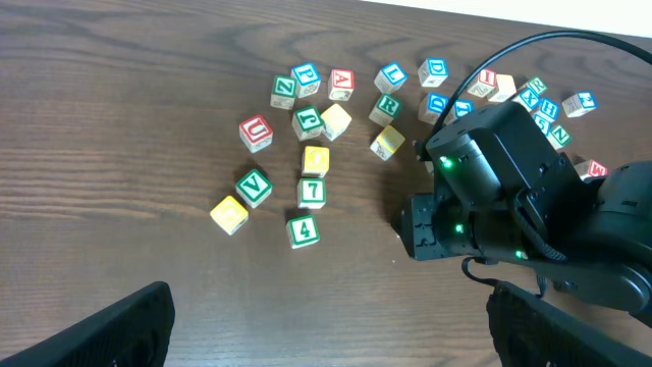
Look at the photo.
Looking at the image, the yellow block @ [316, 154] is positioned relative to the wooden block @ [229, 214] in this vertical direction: up.
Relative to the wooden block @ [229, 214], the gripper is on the right.
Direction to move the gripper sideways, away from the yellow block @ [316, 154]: right.
